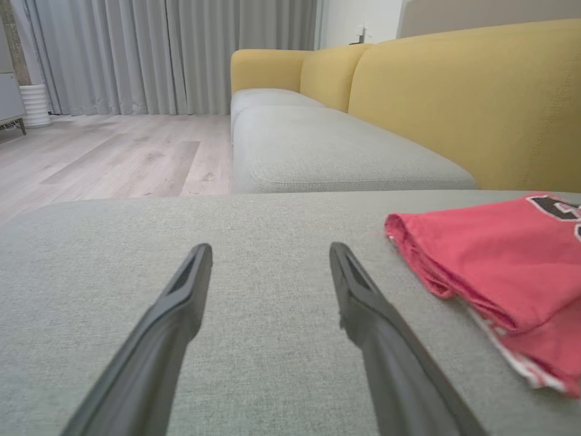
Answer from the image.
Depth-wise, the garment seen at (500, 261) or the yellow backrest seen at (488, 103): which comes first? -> The garment
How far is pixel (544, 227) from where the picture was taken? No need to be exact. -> 25 centimeters
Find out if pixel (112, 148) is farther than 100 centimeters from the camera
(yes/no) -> Yes
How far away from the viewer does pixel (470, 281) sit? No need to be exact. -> 23 centimeters
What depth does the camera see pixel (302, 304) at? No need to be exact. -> 23 centimeters
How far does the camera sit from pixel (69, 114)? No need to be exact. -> 327 centimeters
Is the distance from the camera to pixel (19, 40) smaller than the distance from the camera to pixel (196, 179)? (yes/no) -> No
